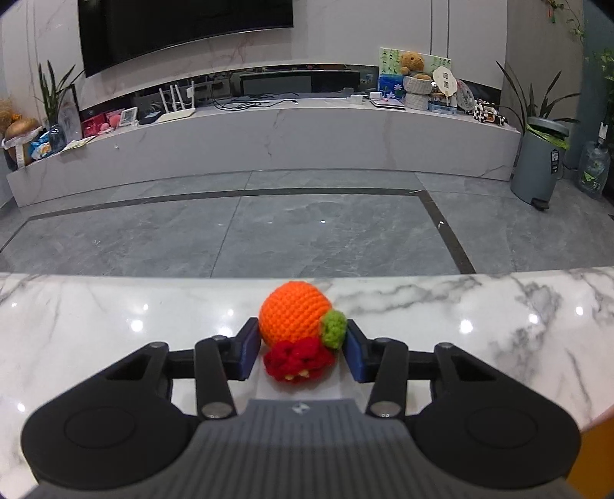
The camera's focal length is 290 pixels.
Q: The orange crocheted ball width, in cm?
A: 3 centimeters
